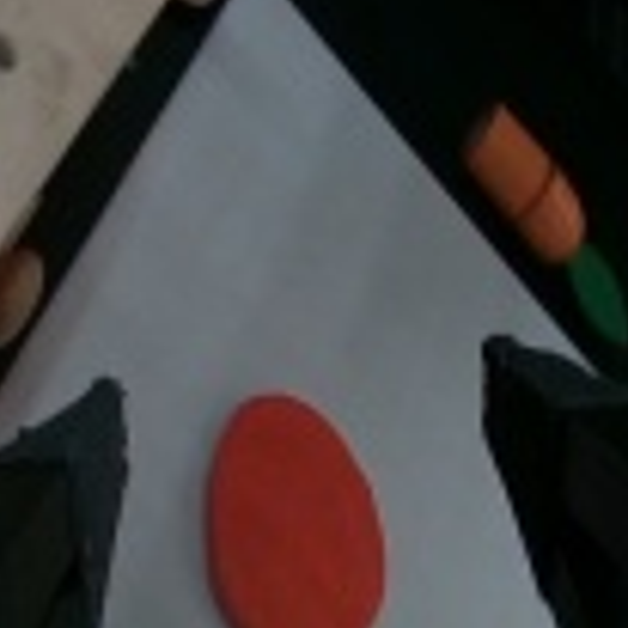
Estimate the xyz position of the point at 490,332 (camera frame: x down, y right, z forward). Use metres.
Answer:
(0.006, 0.083, 0.452)

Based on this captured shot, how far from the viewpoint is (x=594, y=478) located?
11.0 cm

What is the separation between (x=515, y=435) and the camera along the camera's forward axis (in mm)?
134

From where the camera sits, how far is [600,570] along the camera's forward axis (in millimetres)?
122

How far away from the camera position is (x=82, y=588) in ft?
0.402

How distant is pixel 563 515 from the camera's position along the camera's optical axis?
12.4cm

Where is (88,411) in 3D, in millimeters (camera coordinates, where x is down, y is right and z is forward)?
(10, -30, 129)

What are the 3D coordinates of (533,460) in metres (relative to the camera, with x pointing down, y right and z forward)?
(0.015, 0.029, 0.129)

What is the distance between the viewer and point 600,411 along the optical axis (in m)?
0.116

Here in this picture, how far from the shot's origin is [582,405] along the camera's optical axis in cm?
11.8

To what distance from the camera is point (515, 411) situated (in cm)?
13.3

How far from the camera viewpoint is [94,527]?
12.4cm
